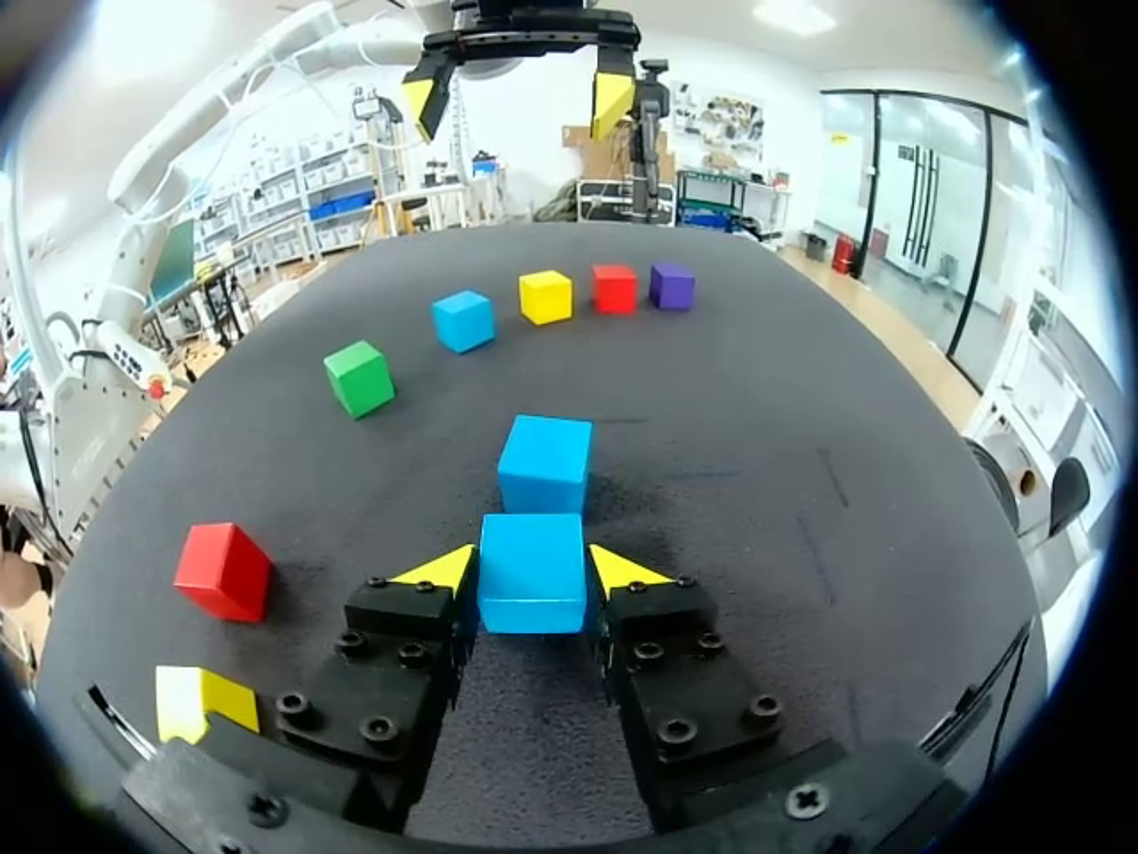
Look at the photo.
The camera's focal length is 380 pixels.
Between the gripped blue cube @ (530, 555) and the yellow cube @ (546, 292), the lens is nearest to the gripped blue cube.
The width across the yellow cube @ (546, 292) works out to 4 centimeters.
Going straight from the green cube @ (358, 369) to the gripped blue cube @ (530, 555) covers 15 centimeters.
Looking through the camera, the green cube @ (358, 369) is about 19 centimeters away.
